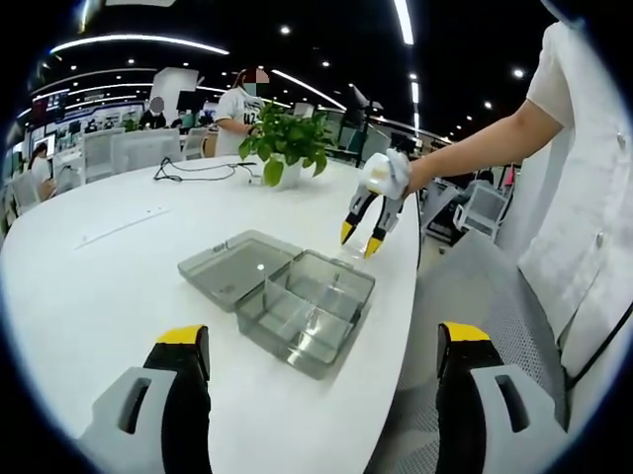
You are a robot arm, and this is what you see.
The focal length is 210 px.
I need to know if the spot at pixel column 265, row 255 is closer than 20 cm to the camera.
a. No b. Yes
a
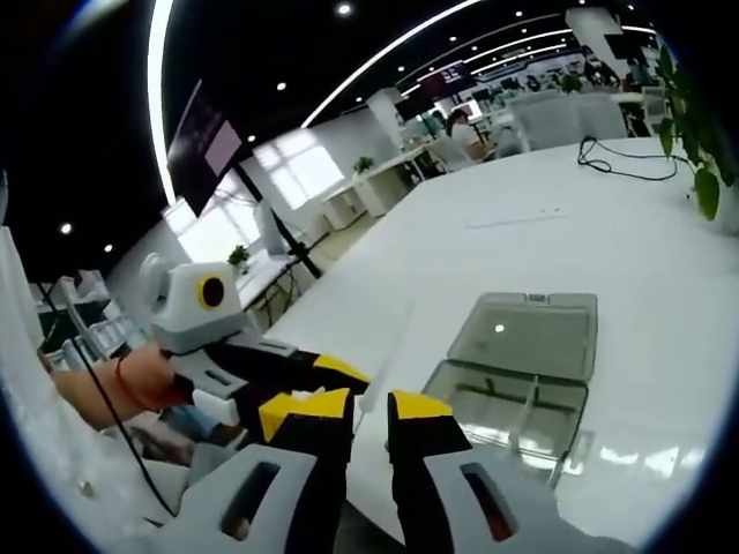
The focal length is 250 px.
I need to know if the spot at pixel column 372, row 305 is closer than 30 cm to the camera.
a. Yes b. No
b
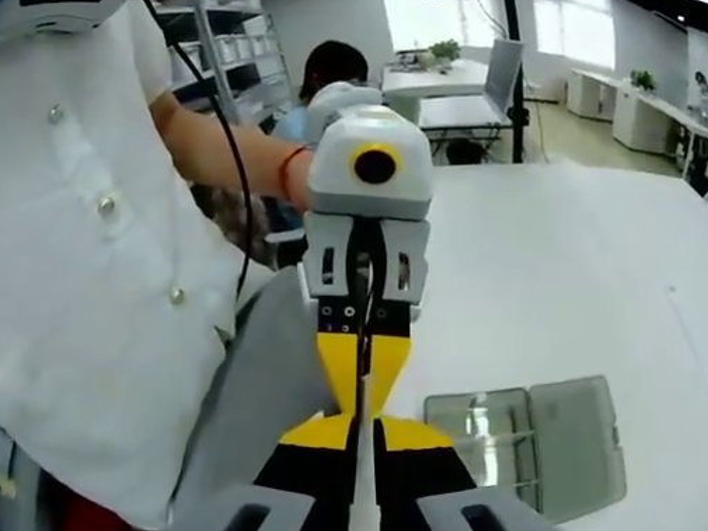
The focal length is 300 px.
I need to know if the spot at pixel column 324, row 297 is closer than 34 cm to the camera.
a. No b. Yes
b
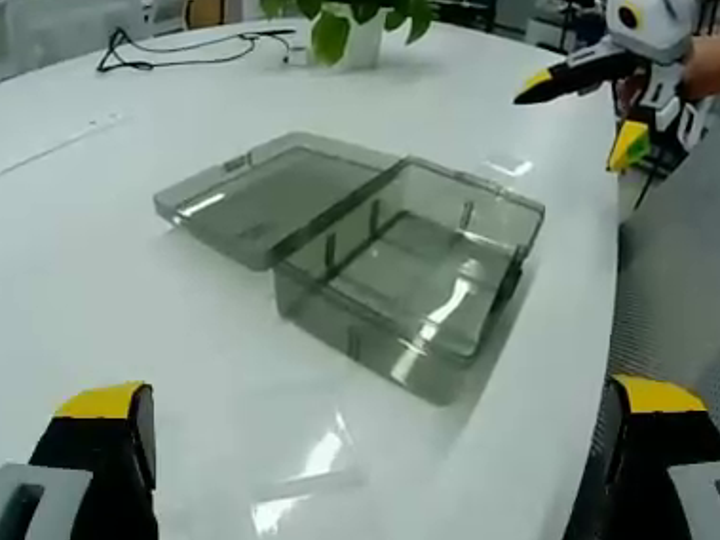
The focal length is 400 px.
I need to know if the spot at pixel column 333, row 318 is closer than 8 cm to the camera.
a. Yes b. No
b
